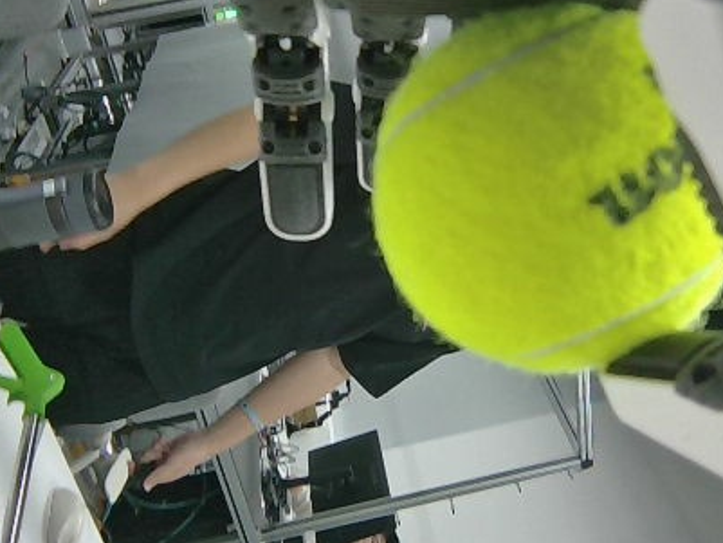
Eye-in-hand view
More than 9 centimeters between the camera and the ball seen at (545, 186)? Reply YES or NO.
Answer: YES
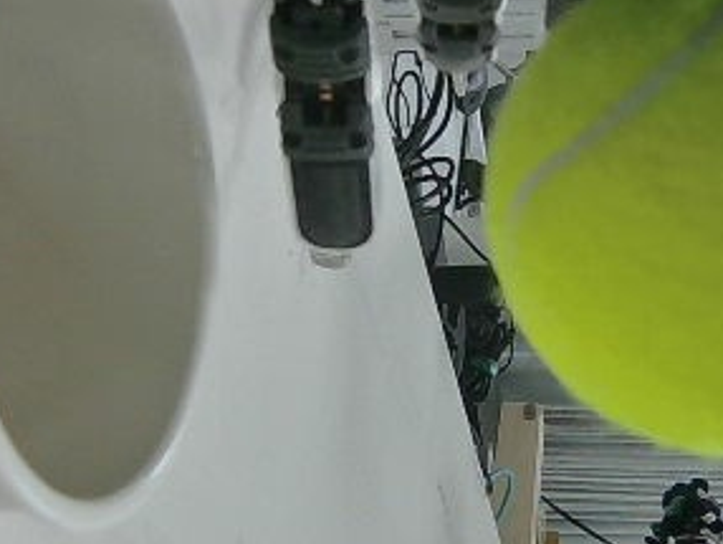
More than 75 centimeters between the camera and the spot at (236, 18)? Reply YES or NO.
Answer: NO
